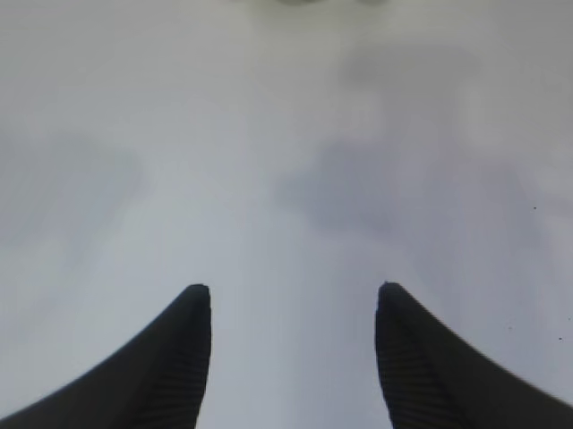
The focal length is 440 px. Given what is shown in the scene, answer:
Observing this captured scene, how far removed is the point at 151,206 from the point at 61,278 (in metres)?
0.073

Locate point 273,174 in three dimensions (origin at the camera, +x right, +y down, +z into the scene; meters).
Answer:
(-0.010, -0.018, 0.319)

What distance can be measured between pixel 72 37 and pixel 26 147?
84 millimetres

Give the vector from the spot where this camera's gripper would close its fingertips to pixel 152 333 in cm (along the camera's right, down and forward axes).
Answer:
(-3.0, -0.4, -3.0)

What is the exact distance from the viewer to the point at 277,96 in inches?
12.91

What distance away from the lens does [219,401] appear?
0.292 meters

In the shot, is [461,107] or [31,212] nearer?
[31,212]

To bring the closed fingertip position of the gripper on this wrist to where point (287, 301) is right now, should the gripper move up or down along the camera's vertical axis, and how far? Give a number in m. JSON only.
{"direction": "down", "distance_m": 0.040}

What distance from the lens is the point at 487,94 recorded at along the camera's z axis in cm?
35.3

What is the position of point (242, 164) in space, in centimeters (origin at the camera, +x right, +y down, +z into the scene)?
(-3.3, -2.6, 31.7)

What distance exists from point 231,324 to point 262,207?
0.273ft

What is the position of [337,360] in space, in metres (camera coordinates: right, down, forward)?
(0.034, 0.112, 0.307)

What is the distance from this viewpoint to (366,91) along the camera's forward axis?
33.8 cm

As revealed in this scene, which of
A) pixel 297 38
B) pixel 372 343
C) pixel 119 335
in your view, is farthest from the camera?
pixel 297 38

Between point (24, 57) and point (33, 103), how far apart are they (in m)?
0.033

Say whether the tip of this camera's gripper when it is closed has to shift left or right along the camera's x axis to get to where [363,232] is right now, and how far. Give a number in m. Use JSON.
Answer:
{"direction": "right", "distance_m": 0.053}

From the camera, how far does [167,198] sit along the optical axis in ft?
1.004

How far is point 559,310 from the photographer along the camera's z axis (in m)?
0.335

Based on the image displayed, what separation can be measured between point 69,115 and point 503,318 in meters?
0.343

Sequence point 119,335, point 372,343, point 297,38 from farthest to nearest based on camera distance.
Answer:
point 297,38
point 372,343
point 119,335

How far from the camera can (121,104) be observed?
31.1 centimetres

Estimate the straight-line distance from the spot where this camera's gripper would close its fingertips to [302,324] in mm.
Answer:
195

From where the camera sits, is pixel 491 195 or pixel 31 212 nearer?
pixel 31 212

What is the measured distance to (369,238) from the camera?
32.2 centimetres

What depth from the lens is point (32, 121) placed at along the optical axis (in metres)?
0.300

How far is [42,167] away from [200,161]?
10.3 centimetres

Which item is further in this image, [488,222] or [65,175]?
[488,222]
